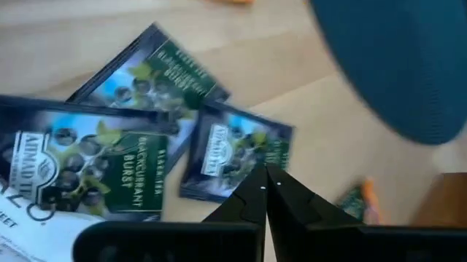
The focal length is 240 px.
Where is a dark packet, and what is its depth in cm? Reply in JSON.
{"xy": [153, 79], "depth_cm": 13.9}
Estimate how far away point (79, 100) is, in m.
0.120
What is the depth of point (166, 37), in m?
0.148
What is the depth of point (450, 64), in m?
0.335
